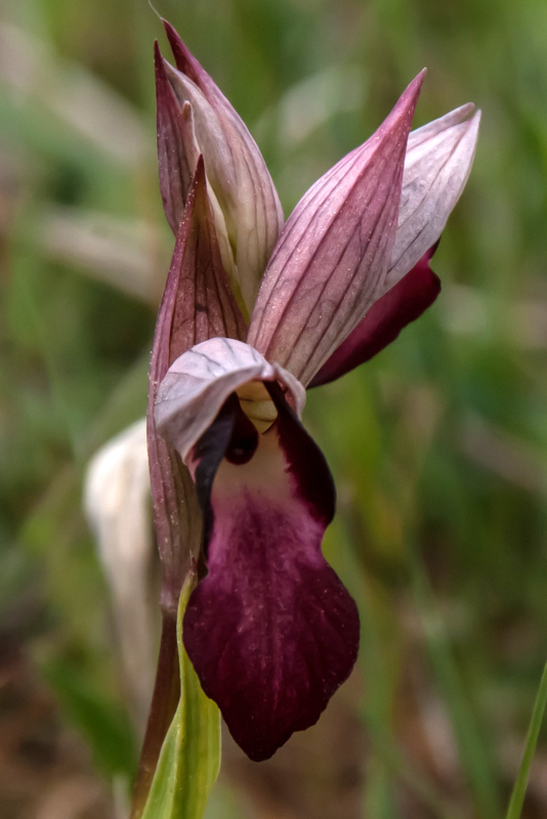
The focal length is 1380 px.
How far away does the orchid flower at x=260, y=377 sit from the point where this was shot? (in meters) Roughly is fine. 0.11 meters
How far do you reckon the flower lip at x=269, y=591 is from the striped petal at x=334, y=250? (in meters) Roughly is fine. 0.03 meters
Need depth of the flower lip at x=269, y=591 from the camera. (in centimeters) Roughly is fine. 11 centimeters
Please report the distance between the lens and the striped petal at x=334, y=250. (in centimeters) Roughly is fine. 12 centimeters
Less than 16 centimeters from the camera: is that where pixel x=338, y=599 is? yes
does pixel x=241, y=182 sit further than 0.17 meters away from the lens no
